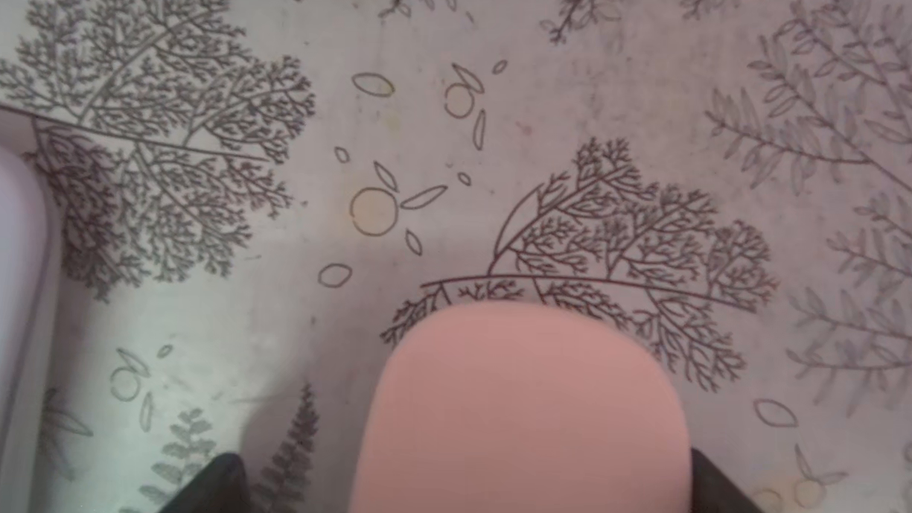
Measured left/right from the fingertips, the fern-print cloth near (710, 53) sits 4.9 cm right.
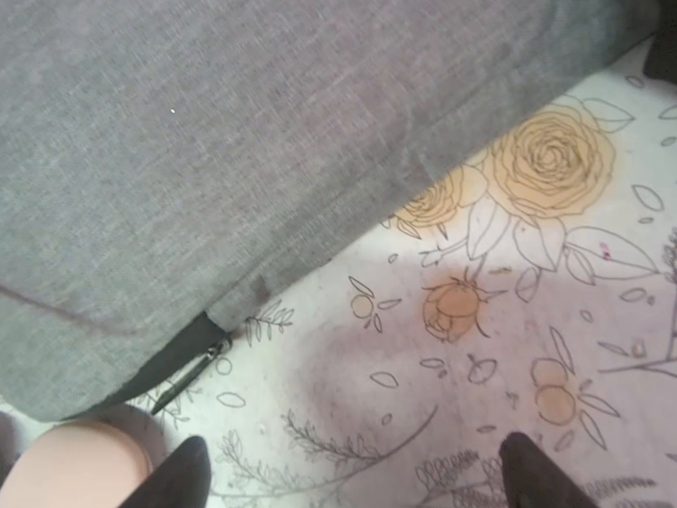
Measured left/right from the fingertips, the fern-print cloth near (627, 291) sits 8.2 cm right.
